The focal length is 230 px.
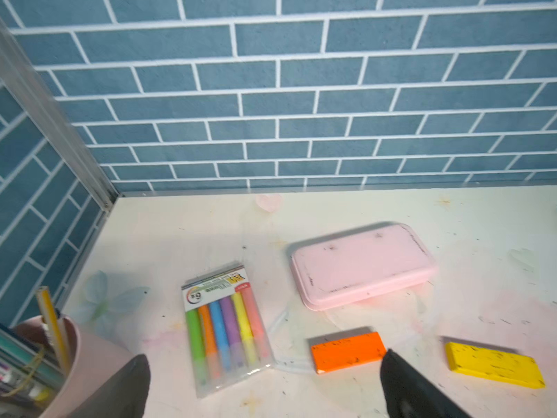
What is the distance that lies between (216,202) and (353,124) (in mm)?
287

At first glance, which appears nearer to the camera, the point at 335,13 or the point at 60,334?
the point at 60,334

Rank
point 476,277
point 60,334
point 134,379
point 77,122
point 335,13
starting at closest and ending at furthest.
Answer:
1. point 134,379
2. point 60,334
3. point 335,13
4. point 476,277
5. point 77,122

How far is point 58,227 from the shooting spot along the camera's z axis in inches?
15.51

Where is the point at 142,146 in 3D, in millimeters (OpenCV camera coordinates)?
(-262, -111, 442)

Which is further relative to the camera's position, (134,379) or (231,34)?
(231,34)

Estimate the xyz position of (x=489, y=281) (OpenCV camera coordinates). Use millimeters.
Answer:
(312, 102, 361)

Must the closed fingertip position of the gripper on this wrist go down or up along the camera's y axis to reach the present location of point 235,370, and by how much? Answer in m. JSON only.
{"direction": "down", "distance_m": 0.129}

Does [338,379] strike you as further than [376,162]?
No

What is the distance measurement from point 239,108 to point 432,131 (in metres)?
0.341

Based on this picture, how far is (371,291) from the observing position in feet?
1.072

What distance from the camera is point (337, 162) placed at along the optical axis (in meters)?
0.480

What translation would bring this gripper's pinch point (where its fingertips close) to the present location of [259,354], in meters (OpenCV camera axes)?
(-0.019, 0.115, 0.192)

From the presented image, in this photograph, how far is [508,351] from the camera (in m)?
0.302

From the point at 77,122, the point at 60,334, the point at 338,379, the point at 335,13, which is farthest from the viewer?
the point at 77,122

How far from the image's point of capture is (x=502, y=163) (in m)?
0.489

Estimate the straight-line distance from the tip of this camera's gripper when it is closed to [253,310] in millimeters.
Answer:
235

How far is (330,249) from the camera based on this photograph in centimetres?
35.9

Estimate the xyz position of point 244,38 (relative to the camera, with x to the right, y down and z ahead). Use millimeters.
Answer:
(-48, -218, 332)

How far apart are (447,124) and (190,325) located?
0.508 metres

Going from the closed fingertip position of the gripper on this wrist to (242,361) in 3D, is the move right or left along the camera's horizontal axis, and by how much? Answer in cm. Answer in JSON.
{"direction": "left", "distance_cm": 4.0}

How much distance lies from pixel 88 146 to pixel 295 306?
0.473 meters

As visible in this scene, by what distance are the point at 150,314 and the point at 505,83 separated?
2.025 ft

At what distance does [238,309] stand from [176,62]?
1.139ft

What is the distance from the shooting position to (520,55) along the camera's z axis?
1.175 feet

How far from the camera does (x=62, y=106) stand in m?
0.385

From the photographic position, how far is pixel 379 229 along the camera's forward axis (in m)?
0.385
